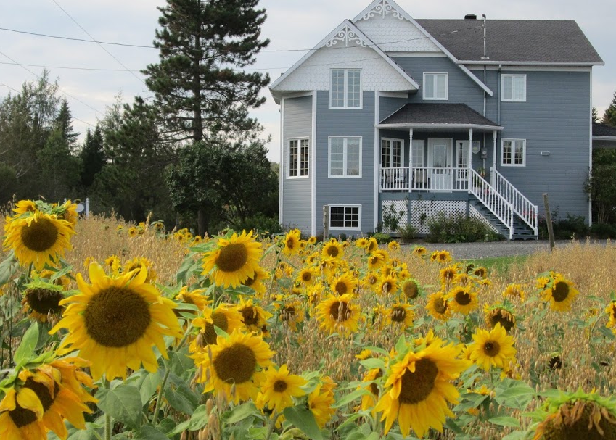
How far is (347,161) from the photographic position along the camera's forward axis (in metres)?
25.4

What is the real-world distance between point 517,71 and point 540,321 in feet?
76.7

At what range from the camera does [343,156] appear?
25358mm

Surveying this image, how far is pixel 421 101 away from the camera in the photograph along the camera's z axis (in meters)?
26.1

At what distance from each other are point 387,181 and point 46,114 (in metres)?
33.1

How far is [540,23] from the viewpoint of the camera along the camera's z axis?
2946 centimetres

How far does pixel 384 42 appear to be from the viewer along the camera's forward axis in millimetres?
26003

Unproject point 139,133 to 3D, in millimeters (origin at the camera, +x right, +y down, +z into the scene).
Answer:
(-8425, -4322, 34841)

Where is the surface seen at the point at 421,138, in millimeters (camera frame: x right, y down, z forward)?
(4218, -3013, 26118)

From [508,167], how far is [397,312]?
935 inches

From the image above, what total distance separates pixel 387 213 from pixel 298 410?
76.4 ft

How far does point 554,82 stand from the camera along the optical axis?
26595mm

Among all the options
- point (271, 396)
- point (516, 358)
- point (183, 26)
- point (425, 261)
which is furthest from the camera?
point (183, 26)

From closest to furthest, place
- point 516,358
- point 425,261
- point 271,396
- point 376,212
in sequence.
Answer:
point 271,396 → point 516,358 → point 425,261 → point 376,212

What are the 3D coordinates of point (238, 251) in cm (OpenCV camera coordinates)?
(-26, 12, 259)

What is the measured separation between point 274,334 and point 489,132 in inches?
927

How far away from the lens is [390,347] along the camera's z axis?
3.92 meters

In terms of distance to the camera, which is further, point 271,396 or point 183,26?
point 183,26

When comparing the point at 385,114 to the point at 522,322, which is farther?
the point at 385,114

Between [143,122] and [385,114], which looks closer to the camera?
[385,114]

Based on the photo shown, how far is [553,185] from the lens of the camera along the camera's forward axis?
1043 inches

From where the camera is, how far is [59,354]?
4.86 ft

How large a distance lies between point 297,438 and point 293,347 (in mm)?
1615
